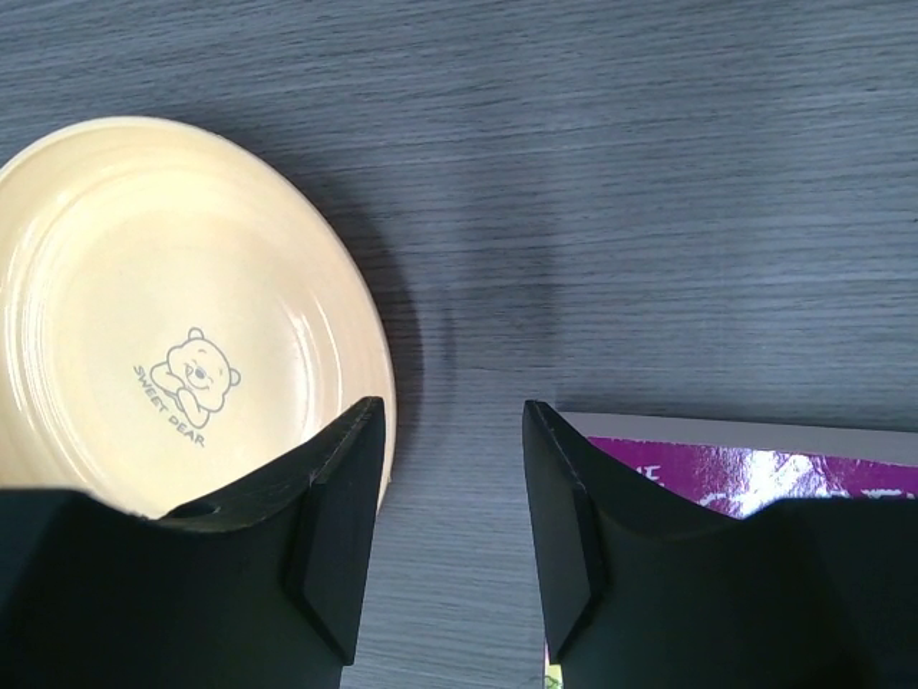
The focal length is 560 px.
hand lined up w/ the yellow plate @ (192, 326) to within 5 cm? no
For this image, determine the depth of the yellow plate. 22.2 cm
